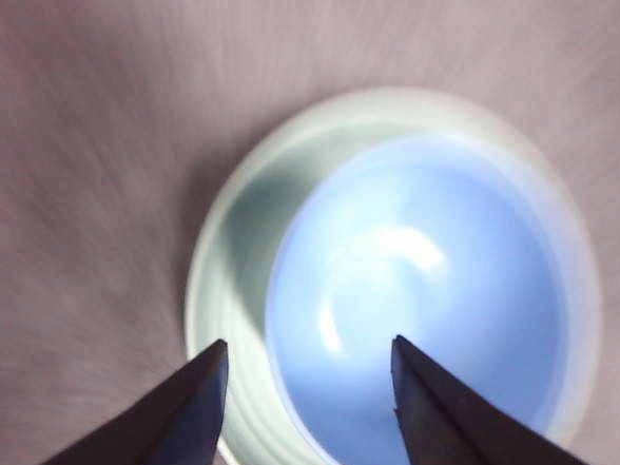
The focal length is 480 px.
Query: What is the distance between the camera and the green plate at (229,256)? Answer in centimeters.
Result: About 21.4 centimeters.
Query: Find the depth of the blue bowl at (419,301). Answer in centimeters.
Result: 24.7 centimeters or so.
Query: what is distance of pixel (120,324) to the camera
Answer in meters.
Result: The depth is 0.214 meters.
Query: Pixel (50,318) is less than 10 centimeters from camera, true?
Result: Nope.
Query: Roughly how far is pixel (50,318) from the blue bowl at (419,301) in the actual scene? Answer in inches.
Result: roughly 6.8 inches
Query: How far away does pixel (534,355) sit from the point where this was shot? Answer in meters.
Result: It's roughly 0.220 meters from the lens.
